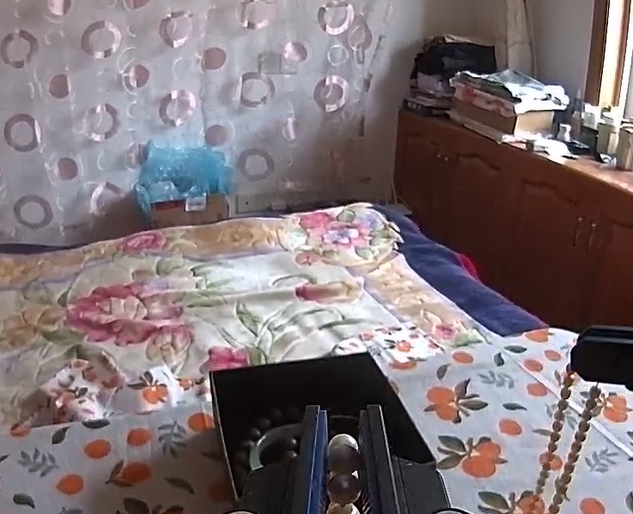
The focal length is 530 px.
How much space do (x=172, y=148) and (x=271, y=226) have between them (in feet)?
2.606

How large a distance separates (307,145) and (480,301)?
1.240 meters

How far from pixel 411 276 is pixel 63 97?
143.9 cm

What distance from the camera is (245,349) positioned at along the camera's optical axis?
0.984m

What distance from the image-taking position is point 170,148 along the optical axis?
2.046 meters

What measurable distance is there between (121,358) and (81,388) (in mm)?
169

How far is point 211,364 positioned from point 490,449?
63.8 centimetres

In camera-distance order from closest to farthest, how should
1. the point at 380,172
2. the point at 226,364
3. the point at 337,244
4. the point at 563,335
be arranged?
the point at 563,335, the point at 226,364, the point at 337,244, the point at 380,172

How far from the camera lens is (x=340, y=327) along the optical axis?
1.066m

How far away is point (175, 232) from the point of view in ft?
4.699

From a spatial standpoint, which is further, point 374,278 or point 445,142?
point 445,142

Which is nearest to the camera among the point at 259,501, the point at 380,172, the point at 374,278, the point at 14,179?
the point at 259,501

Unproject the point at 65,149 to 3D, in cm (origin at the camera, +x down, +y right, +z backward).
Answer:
(-42.2, -96.7, -185.0)

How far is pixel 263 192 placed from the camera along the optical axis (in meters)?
2.219

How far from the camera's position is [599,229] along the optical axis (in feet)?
4.676

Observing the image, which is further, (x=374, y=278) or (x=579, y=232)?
(x=579, y=232)

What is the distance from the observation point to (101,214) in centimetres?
200.6

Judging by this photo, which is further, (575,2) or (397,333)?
(575,2)

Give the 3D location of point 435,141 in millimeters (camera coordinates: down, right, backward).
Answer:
(-488, 493, -2135)

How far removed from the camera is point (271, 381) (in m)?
0.393

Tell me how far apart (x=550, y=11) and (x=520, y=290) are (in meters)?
1.195

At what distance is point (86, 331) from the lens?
1.013 m

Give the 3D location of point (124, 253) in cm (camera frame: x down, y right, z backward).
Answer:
(-1.3, -50.5, -133.2)
